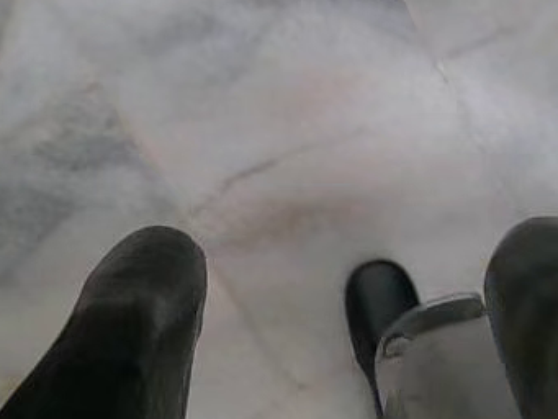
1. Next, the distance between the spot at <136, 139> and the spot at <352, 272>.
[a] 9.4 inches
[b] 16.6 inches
[a] 9.4 inches
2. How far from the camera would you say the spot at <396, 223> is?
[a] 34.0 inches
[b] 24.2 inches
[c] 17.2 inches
[b] 24.2 inches
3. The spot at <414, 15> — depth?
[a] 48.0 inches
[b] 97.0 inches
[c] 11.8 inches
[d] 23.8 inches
[d] 23.8 inches
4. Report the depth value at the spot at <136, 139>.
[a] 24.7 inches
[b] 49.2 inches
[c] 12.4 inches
[a] 24.7 inches
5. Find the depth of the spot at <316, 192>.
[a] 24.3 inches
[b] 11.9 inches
[a] 24.3 inches
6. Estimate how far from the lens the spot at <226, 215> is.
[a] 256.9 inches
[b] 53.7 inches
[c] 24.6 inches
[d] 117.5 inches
[c] 24.6 inches
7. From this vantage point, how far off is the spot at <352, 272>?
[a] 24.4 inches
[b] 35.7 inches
[a] 24.4 inches
